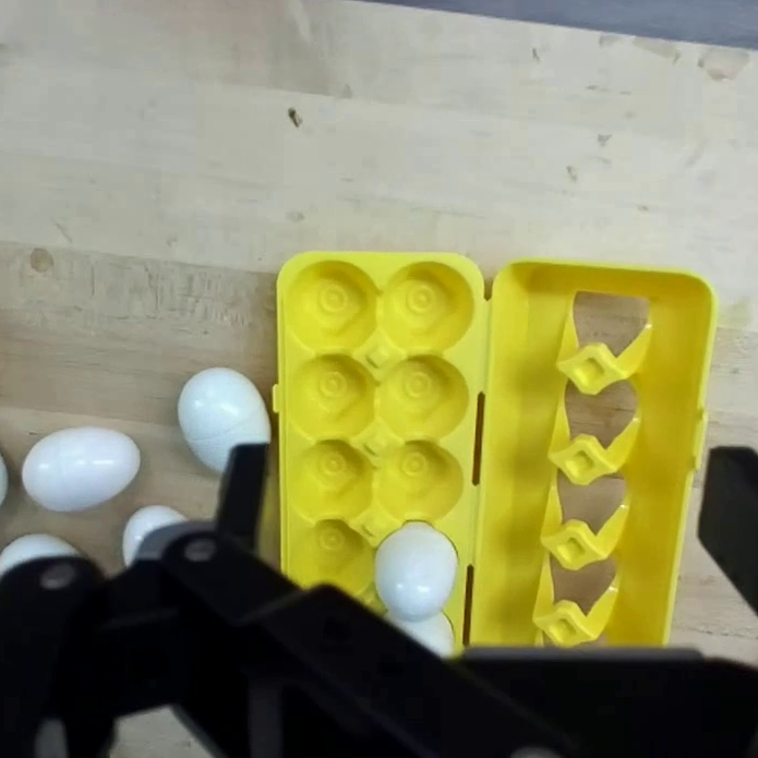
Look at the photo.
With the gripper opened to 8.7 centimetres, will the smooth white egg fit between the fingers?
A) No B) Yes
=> B) Yes
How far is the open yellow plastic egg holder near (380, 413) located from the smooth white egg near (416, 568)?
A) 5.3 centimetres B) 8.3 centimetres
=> B) 8.3 centimetres
